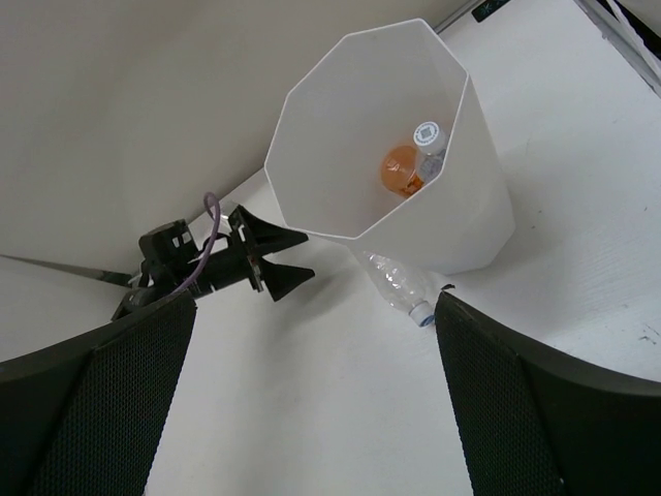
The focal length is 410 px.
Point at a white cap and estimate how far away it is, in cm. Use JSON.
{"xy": [430, 138], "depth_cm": 43.0}
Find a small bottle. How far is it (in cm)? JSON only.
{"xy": [409, 165], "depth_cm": 52.5}
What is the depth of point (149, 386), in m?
0.114
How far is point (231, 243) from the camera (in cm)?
62.2
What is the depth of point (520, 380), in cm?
8.3
